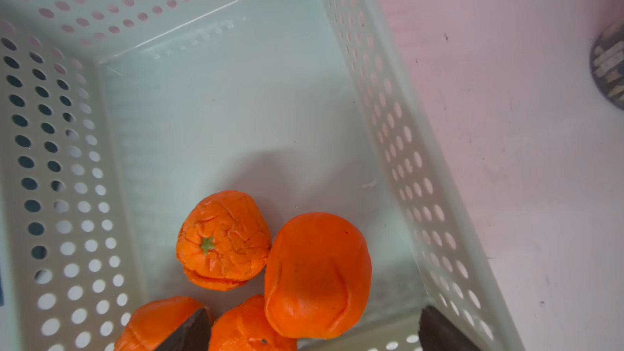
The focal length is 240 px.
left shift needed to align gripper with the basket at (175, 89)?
yes
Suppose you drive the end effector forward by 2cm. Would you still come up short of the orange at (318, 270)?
yes
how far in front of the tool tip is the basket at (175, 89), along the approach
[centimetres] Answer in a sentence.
In the pointing direction, the distance still to close between the jaws and the basket at (175, 89) is 18.0cm.
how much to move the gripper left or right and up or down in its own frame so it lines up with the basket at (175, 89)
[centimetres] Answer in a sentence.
The sideways and vertical offset from the gripper's axis to the basket at (175, 89) is 13.9cm left and 6.4cm up.
